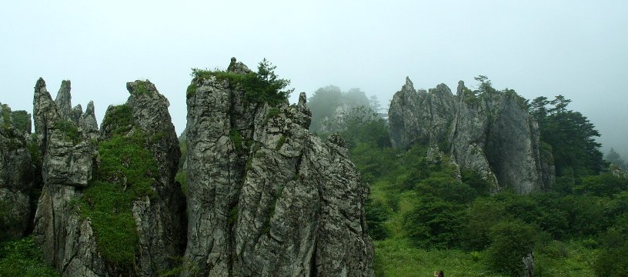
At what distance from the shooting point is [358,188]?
24338 mm

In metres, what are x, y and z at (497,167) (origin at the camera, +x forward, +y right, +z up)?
(54.16, 22.71, -3.57)

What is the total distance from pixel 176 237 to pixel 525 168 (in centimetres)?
4118

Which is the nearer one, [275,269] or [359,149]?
[275,269]

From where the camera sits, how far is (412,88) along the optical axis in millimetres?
68589

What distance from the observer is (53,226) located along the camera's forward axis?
22.9 m

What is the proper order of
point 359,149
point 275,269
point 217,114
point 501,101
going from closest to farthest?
point 275,269 < point 217,114 < point 501,101 < point 359,149

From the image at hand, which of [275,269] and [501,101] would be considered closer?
[275,269]

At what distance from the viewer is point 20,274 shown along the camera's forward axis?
70.6 feet

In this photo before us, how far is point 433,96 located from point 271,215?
52.2m

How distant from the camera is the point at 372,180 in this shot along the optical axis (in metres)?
56.1

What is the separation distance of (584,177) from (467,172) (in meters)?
13.8

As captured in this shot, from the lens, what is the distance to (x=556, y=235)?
4024cm

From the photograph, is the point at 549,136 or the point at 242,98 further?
the point at 549,136

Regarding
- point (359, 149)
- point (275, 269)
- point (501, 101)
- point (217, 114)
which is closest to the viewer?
point (275, 269)

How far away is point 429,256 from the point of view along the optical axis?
3338 centimetres

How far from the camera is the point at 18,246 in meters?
23.0

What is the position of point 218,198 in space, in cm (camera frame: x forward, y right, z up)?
(2404, -512, -321)

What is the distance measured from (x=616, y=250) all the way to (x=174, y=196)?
81.3 ft

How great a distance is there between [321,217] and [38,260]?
47.1 ft

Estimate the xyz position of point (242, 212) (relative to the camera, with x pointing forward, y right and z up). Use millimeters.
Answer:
(22715, -3627, -3783)

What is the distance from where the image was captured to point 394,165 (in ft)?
194

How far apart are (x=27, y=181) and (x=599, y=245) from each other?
42167 millimetres
